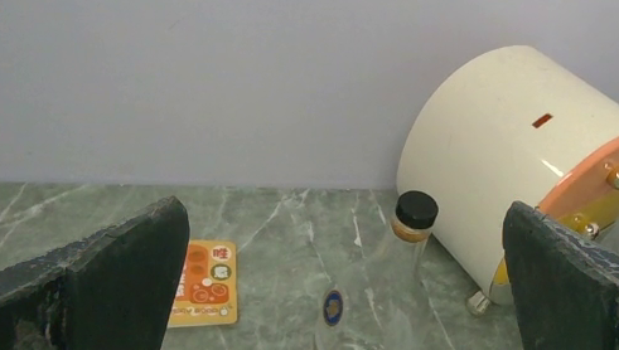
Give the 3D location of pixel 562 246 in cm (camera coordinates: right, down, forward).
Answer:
(5.2, 1.5, 10.7)

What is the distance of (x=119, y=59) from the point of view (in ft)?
1.923

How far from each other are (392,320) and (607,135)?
257 mm

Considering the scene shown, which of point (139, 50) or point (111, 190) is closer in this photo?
point (139, 50)

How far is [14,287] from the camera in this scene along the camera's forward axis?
87 millimetres

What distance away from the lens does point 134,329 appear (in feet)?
0.385

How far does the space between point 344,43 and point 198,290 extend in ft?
0.999

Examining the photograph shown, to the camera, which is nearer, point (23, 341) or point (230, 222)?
point (23, 341)

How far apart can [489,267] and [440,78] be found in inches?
9.30

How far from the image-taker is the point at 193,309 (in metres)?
0.564

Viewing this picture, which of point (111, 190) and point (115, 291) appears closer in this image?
point (115, 291)

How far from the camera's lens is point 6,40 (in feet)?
1.846

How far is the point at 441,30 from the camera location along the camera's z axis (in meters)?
0.592

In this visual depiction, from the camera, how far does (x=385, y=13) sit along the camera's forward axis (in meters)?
0.572

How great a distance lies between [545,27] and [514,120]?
176 mm

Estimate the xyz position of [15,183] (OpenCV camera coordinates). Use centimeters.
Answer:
(-33.9, 0.8, 66.9)

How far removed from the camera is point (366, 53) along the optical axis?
0.604m

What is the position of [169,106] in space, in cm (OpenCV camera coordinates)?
(-15.5, -7.8, 62.9)

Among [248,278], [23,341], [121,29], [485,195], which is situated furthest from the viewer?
[248,278]

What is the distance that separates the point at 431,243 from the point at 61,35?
47.8 centimetres

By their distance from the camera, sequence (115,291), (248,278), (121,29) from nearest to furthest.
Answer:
(115,291)
(121,29)
(248,278)

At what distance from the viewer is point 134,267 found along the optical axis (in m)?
0.116

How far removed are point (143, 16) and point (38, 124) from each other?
0.184 meters
